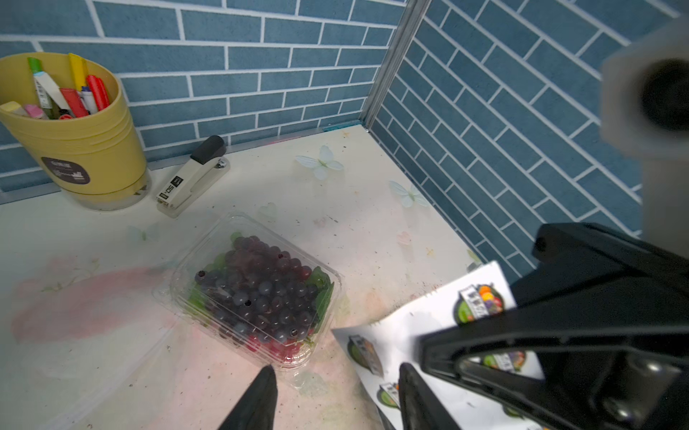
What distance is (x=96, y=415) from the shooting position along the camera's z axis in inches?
10.19

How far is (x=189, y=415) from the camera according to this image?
0.929 feet

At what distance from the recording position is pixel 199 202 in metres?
0.419

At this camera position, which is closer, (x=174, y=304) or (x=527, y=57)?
(x=174, y=304)

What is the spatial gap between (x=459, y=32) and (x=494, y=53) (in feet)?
0.294

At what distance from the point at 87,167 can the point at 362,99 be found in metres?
0.600

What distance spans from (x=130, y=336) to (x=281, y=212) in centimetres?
27.1

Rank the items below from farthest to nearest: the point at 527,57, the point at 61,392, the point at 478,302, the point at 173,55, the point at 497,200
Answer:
the point at 497,200 > the point at 527,57 > the point at 173,55 > the point at 61,392 > the point at 478,302

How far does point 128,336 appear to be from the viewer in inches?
11.79

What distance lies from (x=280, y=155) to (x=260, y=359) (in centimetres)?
38.1

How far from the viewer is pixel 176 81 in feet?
1.236

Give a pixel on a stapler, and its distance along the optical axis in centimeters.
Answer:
(194,178), 39.8 centimeters

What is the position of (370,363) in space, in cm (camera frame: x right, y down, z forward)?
(1.6, 6.0, 11.8)

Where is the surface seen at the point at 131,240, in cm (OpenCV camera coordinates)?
(-30.0, 1.4, 35.3)

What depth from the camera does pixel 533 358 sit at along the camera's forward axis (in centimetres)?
9.7

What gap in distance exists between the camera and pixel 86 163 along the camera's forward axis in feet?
0.948

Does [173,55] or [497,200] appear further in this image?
[497,200]

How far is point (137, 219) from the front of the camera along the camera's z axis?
37.0 centimetres
